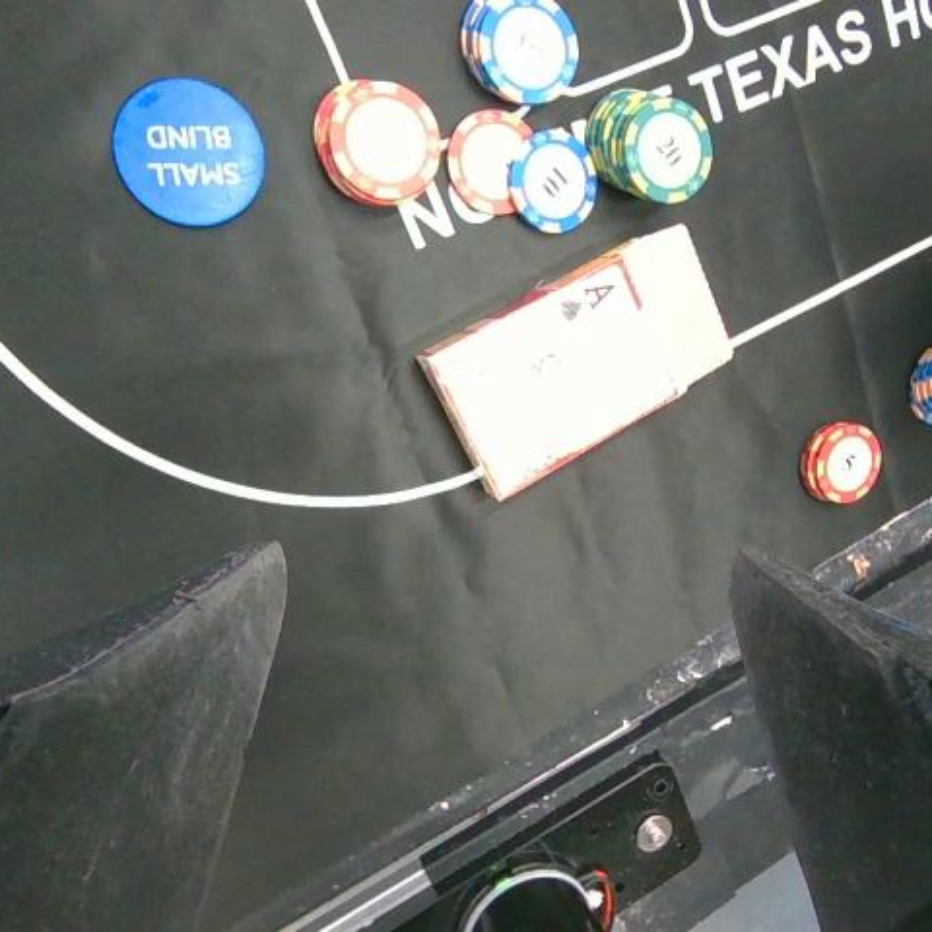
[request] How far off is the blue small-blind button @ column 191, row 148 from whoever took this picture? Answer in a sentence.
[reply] The blue small-blind button @ column 191, row 148 lies at roughly 26.3 cm from the camera.
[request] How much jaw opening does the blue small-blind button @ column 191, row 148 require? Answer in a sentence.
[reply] To grasp the blue small-blind button @ column 191, row 148, the gripper must open about 5.0 cm.
